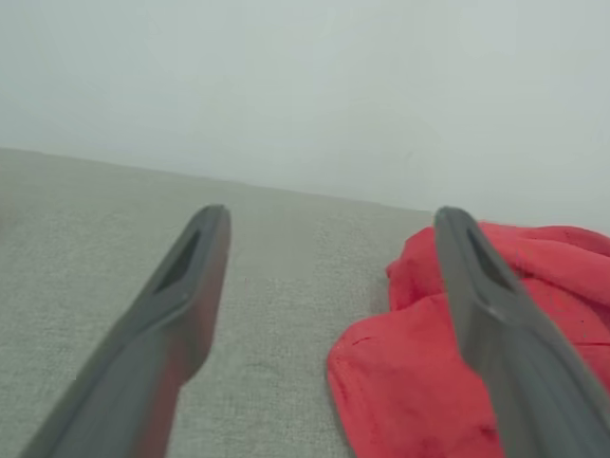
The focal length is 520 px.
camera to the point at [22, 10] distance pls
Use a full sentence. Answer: The picture puts the point at [22, 10] at a depth of 58.6 cm.
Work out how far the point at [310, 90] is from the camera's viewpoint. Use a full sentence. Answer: The distance from the camera to the point at [310, 90] is 65.0 cm.
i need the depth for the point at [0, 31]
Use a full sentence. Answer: The point at [0, 31] has a depth from the camera of 59.4 cm.
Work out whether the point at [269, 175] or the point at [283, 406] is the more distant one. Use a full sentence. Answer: Between the point at [283, 406] and the point at [269, 175], the one that lies farther from the camera is the point at [269, 175].
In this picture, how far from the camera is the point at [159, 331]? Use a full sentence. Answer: Seen from the camera, the point at [159, 331] lies at a depth of 7.7 cm.
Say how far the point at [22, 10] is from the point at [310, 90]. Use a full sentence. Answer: The 3D distance between the point at [22, 10] and the point at [310, 90] comes to 35.2 cm.
